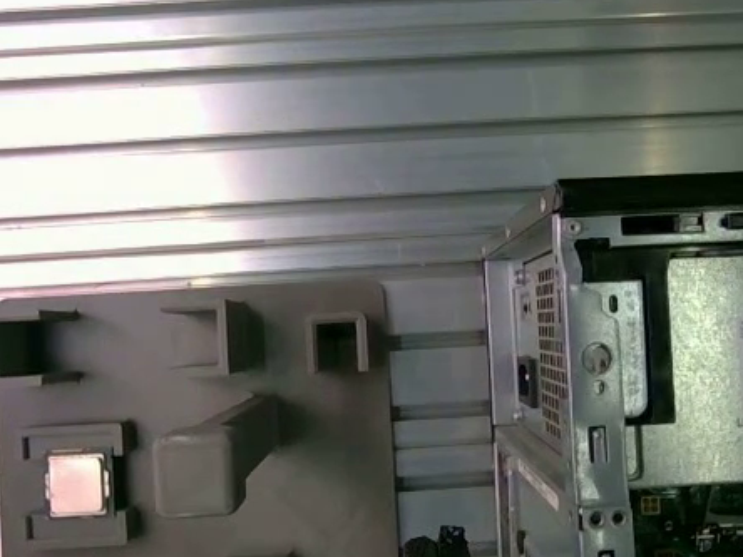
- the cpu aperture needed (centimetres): 3
